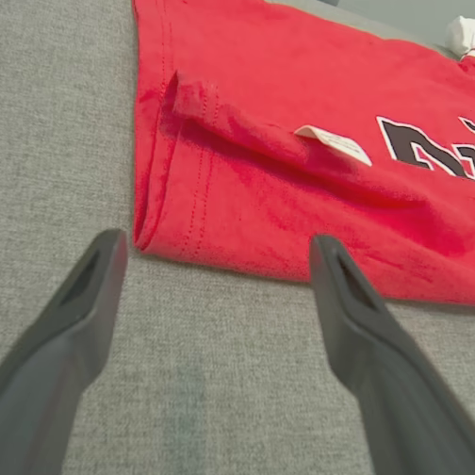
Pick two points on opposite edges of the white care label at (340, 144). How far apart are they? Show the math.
Physical size ≈ 3.0 cm
Endpoints: (302, 127), (367, 156)
Size in the image = √((367 - 302)² + (156 - 127)²) = 71 px
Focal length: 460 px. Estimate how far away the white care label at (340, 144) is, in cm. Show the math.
Depth = focal length · physical size / size in the image = 460 · 3.0 / 71 = 19.4 cm
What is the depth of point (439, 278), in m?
0.187
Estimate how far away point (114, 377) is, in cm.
14.2
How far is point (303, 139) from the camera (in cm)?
19.3
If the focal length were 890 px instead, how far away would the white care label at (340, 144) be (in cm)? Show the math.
Depth = focal length · physical size / size in the image = 890 · 3.0 / 71 = 37.6 cm
